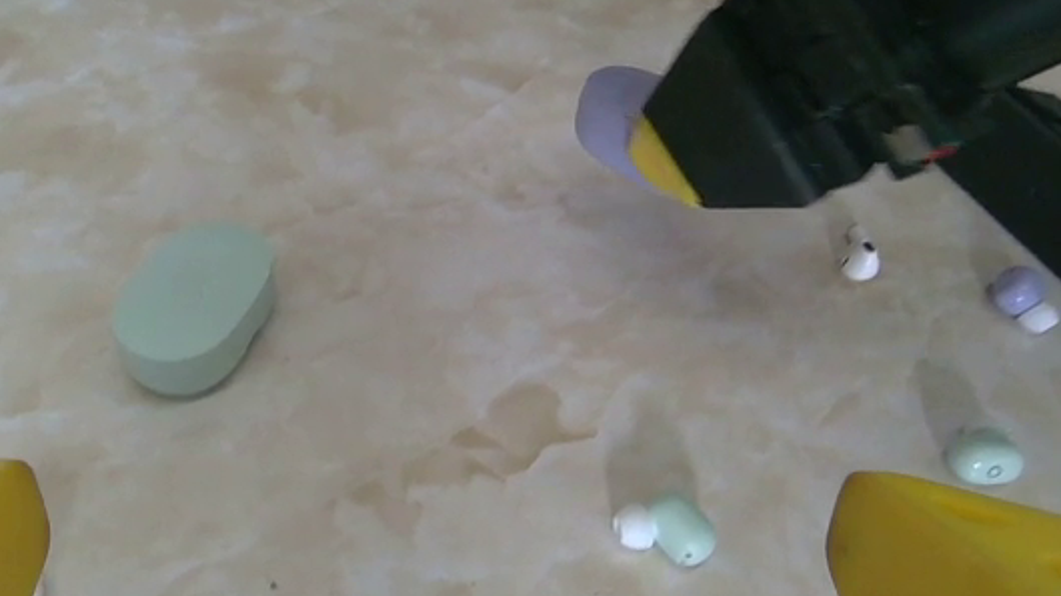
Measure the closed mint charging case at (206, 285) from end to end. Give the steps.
Physical size ≈ 6.1 cm
Edges: (142, 387), (243, 228)
Size in pixels = √((243 - 142)² + (387 - 228)²) = 188 px
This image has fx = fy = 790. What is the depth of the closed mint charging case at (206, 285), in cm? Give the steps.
Depth = focal length · physical size / size in pixels = 790 · 6.1 / 188 = 25.6 cm
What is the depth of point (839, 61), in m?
0.190
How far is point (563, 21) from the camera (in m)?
0.436
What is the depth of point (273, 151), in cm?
33.7
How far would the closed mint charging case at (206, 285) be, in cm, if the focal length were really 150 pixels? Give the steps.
Depth = focal length · physical size / size in pixels = 150 · 6.1 / 188 = 4.9 cm
